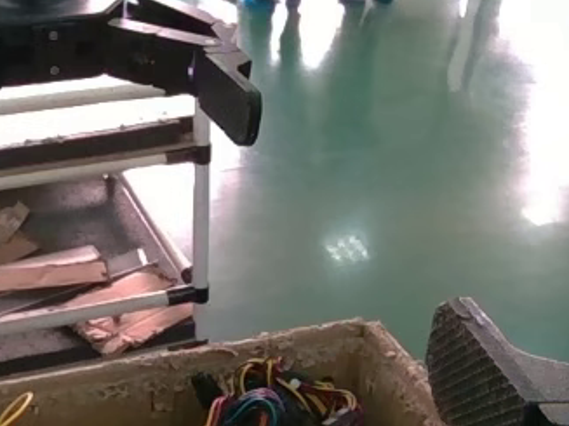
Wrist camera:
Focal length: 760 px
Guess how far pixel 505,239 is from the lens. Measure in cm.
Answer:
about 281.8 cm
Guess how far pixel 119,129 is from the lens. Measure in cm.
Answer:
about 115.8 cm
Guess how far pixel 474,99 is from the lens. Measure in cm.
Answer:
about 407.2 cm
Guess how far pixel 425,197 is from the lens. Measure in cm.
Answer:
about 306.0 cm
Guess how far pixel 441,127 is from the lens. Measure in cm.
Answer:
about 373.2 cm
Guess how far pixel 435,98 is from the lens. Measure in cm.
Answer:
about 409.0 cm
